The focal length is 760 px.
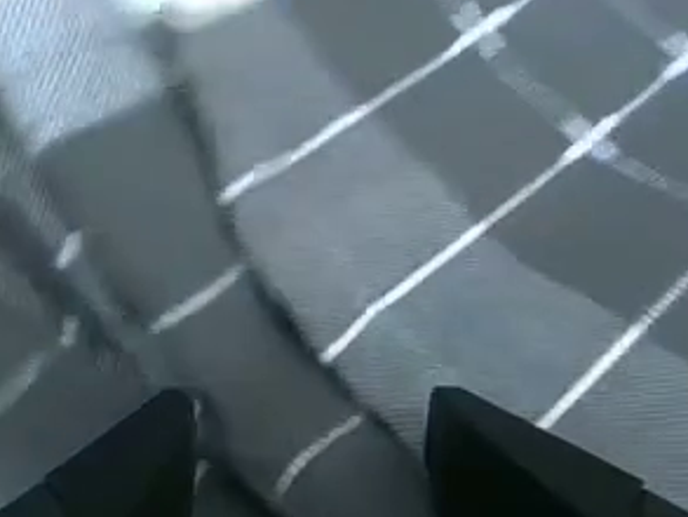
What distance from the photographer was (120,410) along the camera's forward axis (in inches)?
4.60

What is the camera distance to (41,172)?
4.93 inches

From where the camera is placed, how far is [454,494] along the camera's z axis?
9.4 cm

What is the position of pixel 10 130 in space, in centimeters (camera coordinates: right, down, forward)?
(-5.8, -2.3, 12.7)

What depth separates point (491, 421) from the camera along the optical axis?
9.2cm

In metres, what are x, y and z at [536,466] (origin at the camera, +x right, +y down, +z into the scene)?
(0.019, 0.021, 0.079)

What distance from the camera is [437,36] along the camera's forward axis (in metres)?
0.168

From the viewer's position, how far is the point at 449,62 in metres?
0.167

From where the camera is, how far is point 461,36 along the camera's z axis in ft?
0.558

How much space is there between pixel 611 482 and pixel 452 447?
2.2 cm

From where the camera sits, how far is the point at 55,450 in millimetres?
111

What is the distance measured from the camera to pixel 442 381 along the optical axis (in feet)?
0.430

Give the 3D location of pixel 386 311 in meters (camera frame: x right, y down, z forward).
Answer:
(0.007, 0.009, 0.134)
